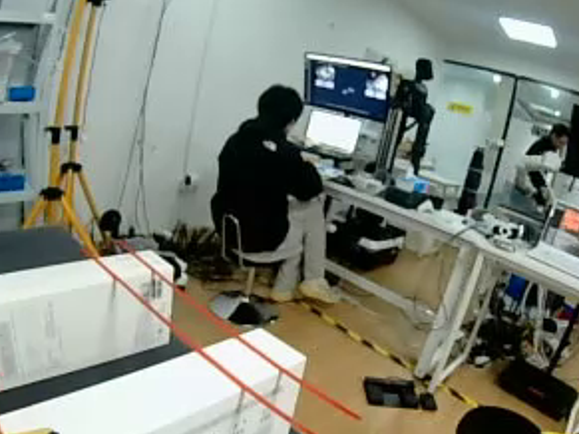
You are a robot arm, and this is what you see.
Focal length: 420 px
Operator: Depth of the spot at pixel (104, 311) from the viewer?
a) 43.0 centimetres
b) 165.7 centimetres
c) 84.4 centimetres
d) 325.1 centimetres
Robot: a)
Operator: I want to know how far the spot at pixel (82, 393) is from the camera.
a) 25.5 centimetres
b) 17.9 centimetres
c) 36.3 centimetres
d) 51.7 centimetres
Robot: a)
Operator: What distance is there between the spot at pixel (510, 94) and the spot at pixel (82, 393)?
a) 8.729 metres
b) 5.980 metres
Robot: b)
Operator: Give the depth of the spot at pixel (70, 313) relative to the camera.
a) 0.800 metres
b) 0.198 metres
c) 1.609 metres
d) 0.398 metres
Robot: d)
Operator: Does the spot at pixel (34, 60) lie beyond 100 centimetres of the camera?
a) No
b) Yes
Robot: b)
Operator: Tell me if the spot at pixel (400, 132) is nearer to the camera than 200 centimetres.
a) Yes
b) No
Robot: b)
